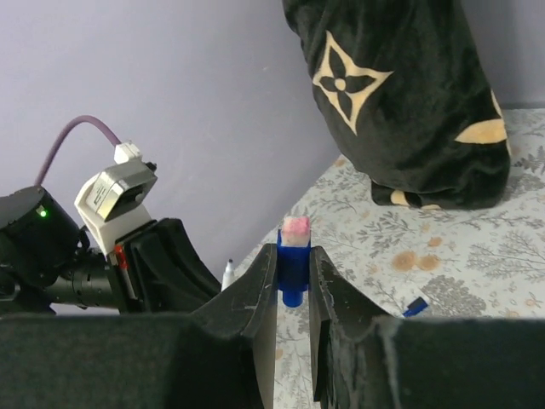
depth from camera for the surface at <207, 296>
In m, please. roughly 0.310 m
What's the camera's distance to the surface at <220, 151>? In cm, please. roughly 84.1 cm
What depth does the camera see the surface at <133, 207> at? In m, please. roughly 0.311 m
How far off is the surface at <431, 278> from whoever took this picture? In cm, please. roughly 50.6 cm
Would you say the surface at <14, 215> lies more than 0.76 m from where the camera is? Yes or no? no
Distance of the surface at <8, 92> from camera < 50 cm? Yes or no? no
